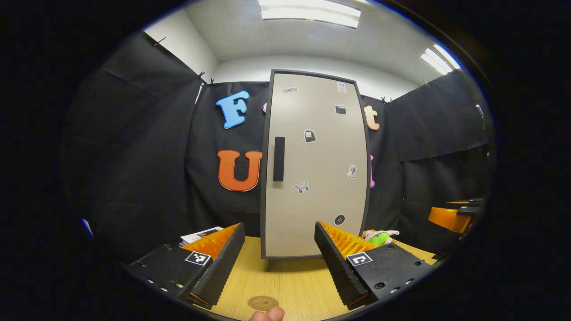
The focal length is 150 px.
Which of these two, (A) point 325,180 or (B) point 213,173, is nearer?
(A) point 325,180

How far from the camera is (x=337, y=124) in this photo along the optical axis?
45.9 cm

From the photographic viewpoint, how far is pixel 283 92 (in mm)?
463

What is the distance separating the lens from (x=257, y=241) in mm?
702

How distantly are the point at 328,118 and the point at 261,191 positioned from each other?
1.161 feet

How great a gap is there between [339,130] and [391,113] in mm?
1006

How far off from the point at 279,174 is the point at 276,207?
11.2 cm

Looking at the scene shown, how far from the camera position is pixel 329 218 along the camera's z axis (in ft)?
1.371

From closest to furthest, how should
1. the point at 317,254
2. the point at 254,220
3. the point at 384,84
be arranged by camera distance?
the point at 317,254 < the point at 254,220 < the point at 384,84

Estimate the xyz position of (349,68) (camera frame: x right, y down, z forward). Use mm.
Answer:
(760, -1240, 1196)

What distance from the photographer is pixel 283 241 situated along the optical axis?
39.9 cm

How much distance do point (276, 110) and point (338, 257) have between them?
469 mm

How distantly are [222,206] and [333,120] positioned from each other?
798 millimetres

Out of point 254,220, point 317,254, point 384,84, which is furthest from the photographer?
point 384,84

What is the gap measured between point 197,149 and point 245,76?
3.372ft

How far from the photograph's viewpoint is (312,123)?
45.3cm

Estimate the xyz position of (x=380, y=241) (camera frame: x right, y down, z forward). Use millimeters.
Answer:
(466, 441, 471)

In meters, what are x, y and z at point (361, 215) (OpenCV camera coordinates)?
(0.274, 0.216, 0.422)

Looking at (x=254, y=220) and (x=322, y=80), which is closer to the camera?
(x=322, y=80)

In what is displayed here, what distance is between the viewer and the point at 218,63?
52.10 inches

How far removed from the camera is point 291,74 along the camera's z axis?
48.6cm

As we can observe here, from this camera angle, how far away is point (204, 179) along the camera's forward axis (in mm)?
798

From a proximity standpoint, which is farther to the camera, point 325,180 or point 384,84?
point 384,84
